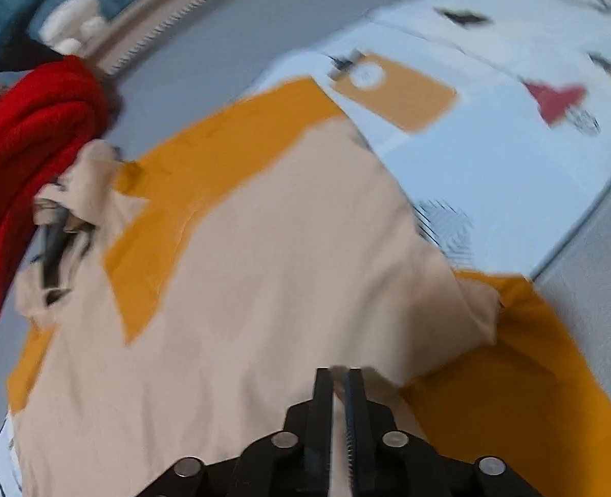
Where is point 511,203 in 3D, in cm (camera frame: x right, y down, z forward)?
(12.4, -3.2, 16.2)

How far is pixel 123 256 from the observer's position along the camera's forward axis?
0.244m

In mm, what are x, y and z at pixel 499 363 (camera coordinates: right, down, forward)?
(93, 52, 123)

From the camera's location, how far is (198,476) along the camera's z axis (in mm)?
58

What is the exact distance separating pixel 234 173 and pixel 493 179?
18.9cm

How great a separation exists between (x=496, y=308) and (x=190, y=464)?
0.460ft

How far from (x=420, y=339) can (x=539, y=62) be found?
291 mm

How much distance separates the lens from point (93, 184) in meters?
0.267

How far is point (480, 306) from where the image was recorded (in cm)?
12.9

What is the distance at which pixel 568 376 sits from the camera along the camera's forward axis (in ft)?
0.346

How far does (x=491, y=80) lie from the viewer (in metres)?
0.209

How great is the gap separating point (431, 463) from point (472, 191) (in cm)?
16.4

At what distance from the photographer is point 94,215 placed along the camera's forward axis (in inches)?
10.54

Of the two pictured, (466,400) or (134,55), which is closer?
(466,400)

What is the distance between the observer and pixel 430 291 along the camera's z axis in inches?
5.11

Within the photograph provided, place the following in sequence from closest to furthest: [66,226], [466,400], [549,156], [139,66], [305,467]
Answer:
[305,467] → [466,400] → [549,156] → [66,226] → [139,66]

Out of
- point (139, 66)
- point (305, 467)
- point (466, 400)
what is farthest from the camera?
point (139, 66)

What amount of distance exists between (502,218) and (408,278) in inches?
3.27

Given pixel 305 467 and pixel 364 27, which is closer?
pixel 305 467

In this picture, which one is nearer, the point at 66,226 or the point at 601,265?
the point at 601,265

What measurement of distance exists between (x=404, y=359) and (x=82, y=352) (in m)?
0.296

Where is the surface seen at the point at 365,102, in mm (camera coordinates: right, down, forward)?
(47, -124, 243)

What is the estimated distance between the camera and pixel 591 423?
8.9 cm
